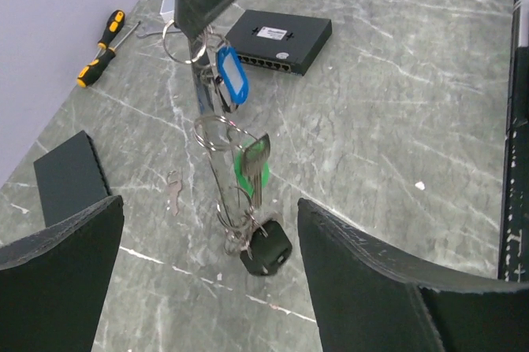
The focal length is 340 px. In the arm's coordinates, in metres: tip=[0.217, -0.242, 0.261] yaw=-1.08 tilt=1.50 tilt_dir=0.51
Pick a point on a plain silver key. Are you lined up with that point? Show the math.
Plain silver key: at (173, 179)
Spot straight below the gripper: (297, 316)
Error right in the image ≈ -0.151 m
Error up in the image ≈ 0.190 m
Image right, in the arm's axes = (cos(yaw), sin(yaw)) = (cos(-1.08), sin(-1.08)) = (0.471, -0.882)
Image up, in the arm's axes = (-sin(yaw), cos(yaw)) = (0.882, 0.471)
Move = error right · image right + error up · image up = -0.151 · (0.471, -0.882) + 0.190 · (0.882, 0.471) = (0.096, 0.223) m
Target = tip + move = (0.217, -0.242) + (0.096, 0.223) = (0.313, -0.019) m
Distance to move = √(0.096² + 0.223²) = 0.243 m
Lined up (within 0.02 m)? 0.243 ≥ 0.02, so no
